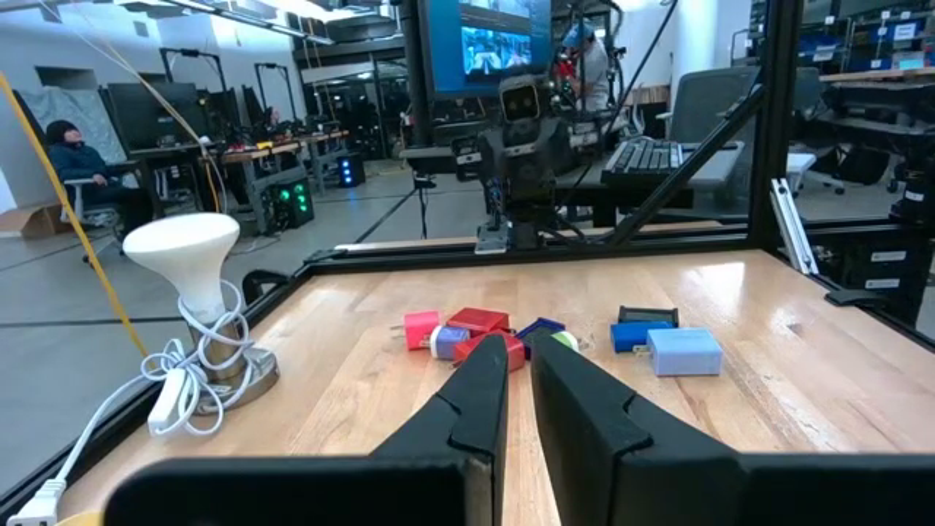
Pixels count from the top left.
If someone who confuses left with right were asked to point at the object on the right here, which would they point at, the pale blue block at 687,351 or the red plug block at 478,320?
the red plug block

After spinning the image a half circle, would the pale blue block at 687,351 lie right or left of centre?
left

